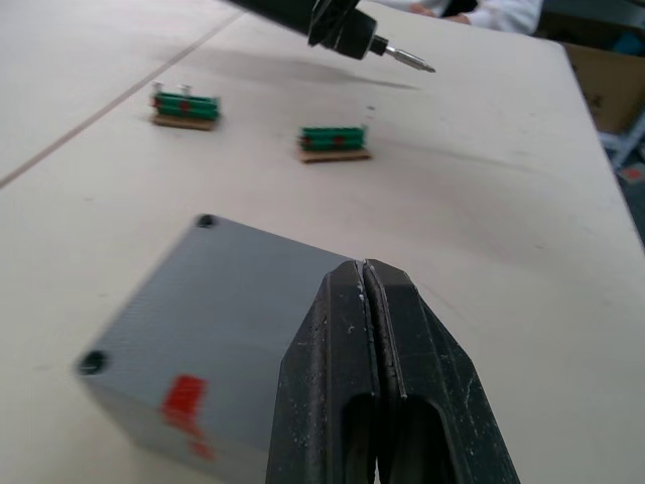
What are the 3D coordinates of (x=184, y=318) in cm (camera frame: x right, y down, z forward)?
(-4.4, 2.4, 12.6)

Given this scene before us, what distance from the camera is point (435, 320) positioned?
0.071m

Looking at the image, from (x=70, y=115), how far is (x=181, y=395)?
0.908ft

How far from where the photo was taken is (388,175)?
284 millimetres

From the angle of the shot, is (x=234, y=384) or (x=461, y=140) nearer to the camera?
(x=234, y=384)

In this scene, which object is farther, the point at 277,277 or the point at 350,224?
the point at 350,224

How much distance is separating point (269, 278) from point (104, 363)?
0.184ft

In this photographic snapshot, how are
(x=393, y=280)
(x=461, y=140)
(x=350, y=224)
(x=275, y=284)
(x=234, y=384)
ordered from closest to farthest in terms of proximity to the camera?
(x=393, y=280), (x=234, y=384), (x=275, y=284), (x=350, y=224), (x=461, y=140)

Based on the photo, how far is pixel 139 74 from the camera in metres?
0.348

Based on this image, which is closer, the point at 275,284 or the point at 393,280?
the point at 393,280

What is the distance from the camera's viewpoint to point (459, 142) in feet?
1.068

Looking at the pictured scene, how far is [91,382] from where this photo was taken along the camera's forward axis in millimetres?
110

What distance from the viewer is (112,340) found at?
0.388 ft

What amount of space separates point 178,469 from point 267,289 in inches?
2.99

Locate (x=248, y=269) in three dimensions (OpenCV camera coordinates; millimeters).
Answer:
(-27, 10, 142)

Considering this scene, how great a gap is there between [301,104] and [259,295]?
24.3 centimetres

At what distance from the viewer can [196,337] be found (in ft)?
0.399

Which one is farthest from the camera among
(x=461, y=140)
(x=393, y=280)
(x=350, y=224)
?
(x=461, y=140)

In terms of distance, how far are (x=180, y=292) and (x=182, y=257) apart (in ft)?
0.052

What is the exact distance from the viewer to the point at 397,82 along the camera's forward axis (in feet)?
1.255

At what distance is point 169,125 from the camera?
11.70 inches

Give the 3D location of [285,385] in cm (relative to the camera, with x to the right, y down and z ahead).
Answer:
(-0.6, 2.3, 6.3)

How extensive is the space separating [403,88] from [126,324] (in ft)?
1.095
